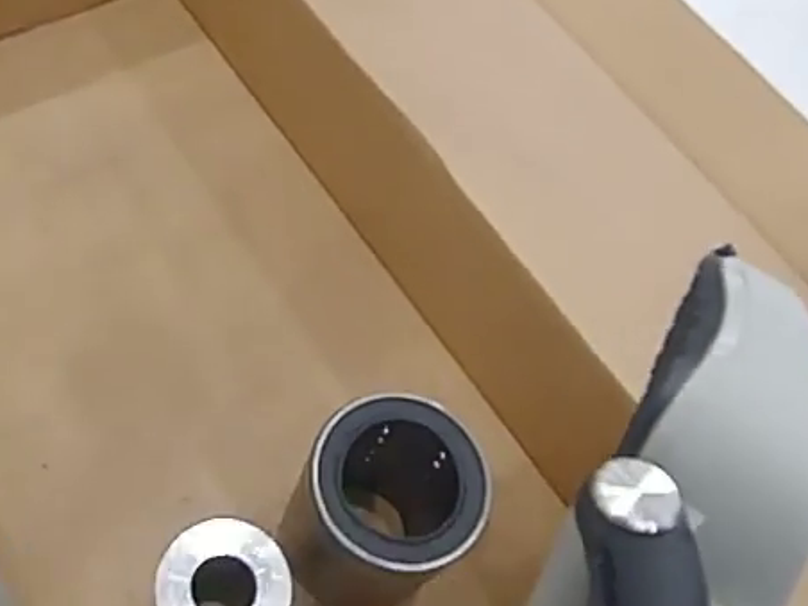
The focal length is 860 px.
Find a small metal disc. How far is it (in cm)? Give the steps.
Location: (224, 578)
Opposite edges: (154, 592), (292, 592)
Size in pixels = 292 − 154 = 138 px
Actual size ≈ 3.8 cm
Depth = focal length × actual size / size in pixels = 860 × 3.8 / 138 = 23.7 cm
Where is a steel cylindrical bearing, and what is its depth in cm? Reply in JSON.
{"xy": [390, 499], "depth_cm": 27.3}
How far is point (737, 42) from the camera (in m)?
1.429
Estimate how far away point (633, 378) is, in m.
0.269
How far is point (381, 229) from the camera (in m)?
0.344
